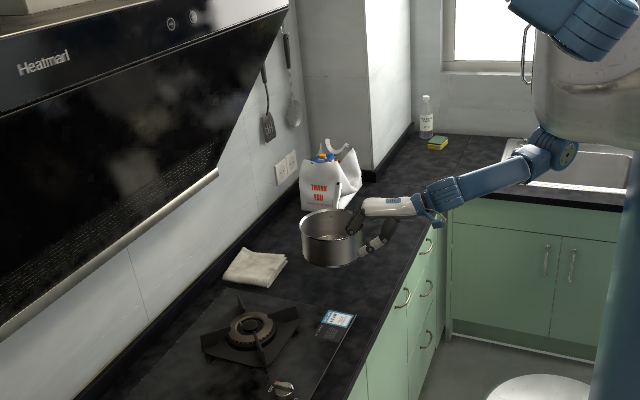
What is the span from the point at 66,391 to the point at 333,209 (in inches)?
32.13

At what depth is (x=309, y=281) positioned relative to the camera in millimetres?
1652

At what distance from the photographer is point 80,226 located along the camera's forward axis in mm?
994

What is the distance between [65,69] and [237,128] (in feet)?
3.492

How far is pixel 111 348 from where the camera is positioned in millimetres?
1345

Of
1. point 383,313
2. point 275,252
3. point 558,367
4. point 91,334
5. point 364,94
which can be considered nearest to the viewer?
point 91,334

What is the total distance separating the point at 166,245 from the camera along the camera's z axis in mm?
1494

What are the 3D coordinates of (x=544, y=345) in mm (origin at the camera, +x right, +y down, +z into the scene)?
(995, 645, 2397)

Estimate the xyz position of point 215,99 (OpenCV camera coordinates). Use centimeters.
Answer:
(-22.8, -21.9, 118.0)

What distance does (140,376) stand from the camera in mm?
1359

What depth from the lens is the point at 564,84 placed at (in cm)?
109.8

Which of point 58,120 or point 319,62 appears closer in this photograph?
point 58,120

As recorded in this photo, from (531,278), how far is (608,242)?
329 mm

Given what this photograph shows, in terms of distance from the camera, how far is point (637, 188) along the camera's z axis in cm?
120.6

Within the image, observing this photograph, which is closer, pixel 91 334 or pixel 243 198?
pixel 91 334

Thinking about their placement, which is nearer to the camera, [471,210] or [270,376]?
[270,376]

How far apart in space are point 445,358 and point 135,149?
1894mm

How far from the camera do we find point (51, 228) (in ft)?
2.955

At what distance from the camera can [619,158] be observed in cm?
225.0

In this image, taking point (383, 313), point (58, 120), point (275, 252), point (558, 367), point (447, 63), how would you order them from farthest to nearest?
1. point (447, 63)
2. point (558, 367)
3. point (275, 252)
4. point (383, 313)
5. point (58, 120)

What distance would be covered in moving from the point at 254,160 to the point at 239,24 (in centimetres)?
85.5

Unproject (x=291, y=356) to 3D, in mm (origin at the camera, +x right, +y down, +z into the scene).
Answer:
(-72, 394, 1362)

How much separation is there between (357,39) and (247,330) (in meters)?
1.138
